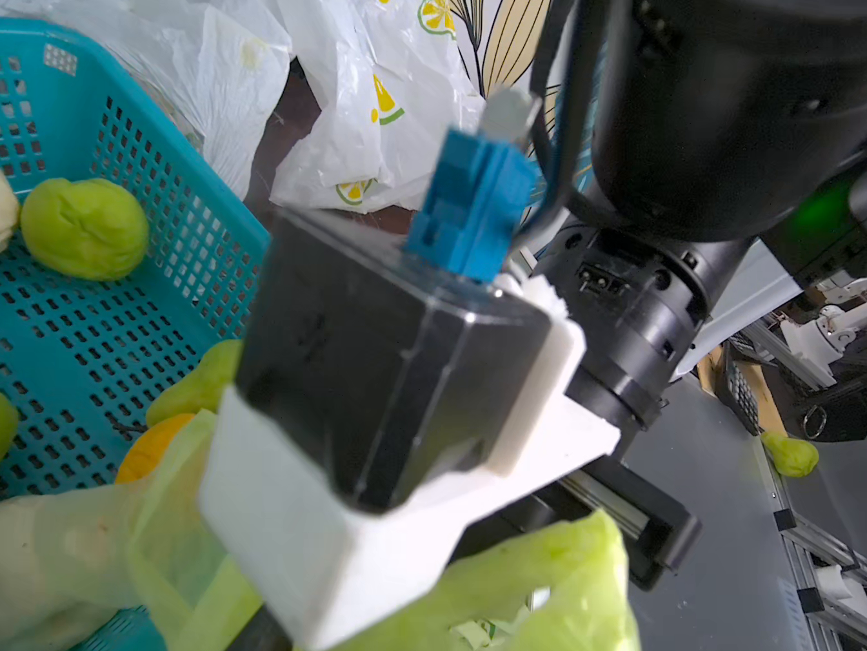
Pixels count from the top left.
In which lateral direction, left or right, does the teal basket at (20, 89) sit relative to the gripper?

left

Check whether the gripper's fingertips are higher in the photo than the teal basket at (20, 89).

no

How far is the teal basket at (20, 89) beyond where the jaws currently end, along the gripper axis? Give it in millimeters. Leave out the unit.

290

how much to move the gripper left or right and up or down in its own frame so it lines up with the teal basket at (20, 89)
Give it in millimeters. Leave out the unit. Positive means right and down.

[-285, -110]

